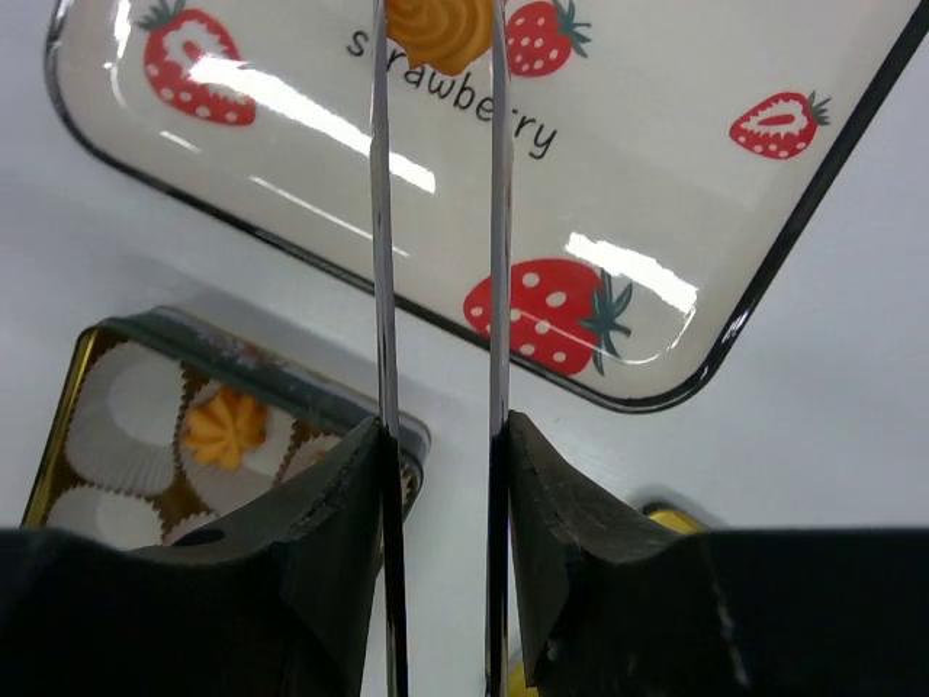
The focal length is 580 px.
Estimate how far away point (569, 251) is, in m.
0.29
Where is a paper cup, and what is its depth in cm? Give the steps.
Location: (121, 522)
Endpoints: (54, 503), (162, 532)
Span in pixels = sqrt((162 - 54)^2 + (532 - 503)^2) = 112 px
Real span ≈ 5.6 cm
Depth = focal length * real span / span in pixels = 580 * 5.6 / 112 = 29.0 cm
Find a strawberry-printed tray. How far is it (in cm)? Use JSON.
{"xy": [685, 131], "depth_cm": 27.3}
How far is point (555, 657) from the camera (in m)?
0.06
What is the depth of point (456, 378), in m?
0.31
